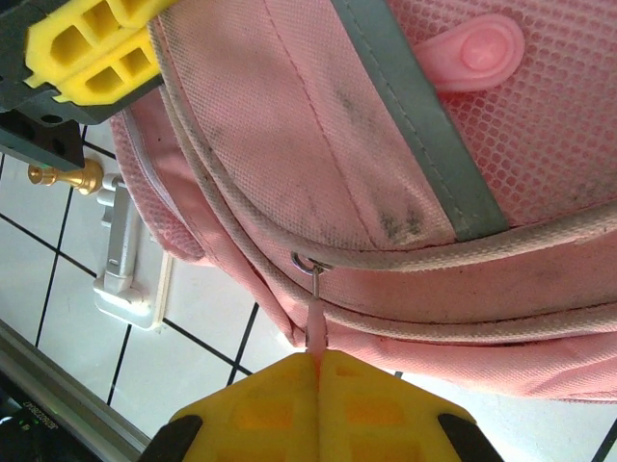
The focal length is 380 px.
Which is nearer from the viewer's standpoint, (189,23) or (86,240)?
(189,23)

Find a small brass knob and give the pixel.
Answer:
[63,175]

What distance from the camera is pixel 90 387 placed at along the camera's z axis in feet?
1.078

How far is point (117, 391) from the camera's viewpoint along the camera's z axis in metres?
0.316

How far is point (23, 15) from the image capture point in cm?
8.7

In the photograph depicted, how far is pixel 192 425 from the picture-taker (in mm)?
61

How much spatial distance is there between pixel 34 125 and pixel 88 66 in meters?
0.038

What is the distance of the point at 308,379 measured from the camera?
7.6 centimetres

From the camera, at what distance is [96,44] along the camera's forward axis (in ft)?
0.342

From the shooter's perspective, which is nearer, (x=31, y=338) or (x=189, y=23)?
(x=189, y=23)

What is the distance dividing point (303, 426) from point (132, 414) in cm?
31.1

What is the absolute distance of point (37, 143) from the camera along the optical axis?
130 millimetres

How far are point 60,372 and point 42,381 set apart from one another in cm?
2.9

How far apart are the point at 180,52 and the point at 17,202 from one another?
34.2 centimetres

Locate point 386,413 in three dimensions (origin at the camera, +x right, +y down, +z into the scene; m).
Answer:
(0.014, 0.033, 0.069)

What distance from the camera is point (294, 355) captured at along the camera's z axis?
88 mm

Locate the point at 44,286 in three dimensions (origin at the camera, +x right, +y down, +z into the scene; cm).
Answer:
(-24.1, 4.7, 34.5)

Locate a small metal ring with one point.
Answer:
(307, 262)
